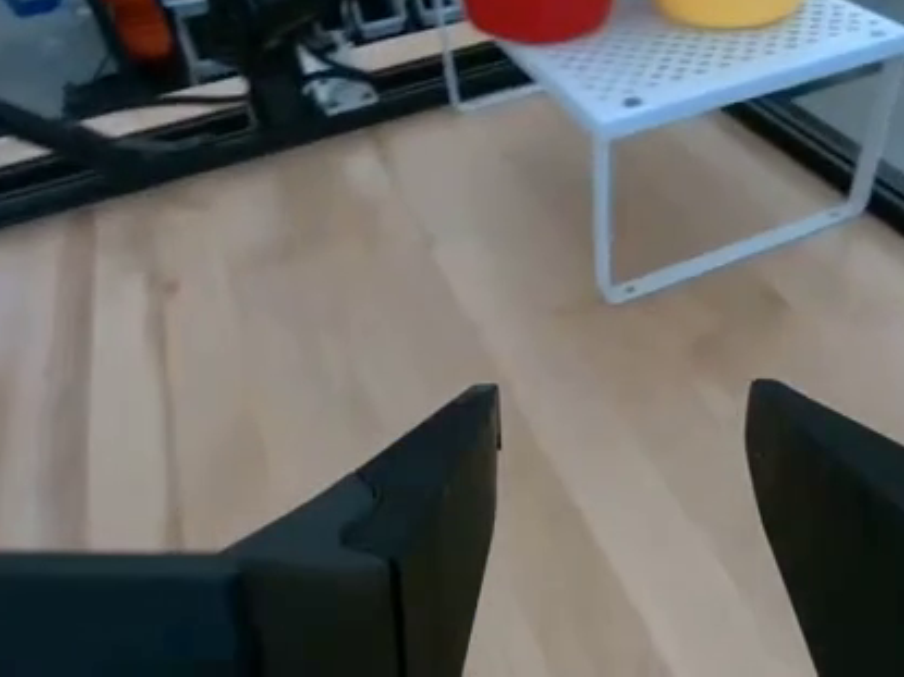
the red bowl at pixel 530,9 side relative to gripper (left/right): left
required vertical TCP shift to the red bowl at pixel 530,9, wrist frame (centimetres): 6.5 up
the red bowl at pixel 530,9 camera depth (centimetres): 43.2
